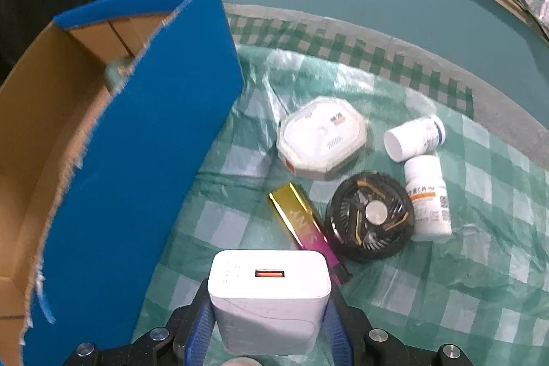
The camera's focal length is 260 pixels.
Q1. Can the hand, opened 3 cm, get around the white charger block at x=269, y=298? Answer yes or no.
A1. No

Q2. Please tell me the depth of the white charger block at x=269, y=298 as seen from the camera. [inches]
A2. Approximately 3.7 in

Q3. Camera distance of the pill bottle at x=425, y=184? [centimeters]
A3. Approximately 15.3 cm

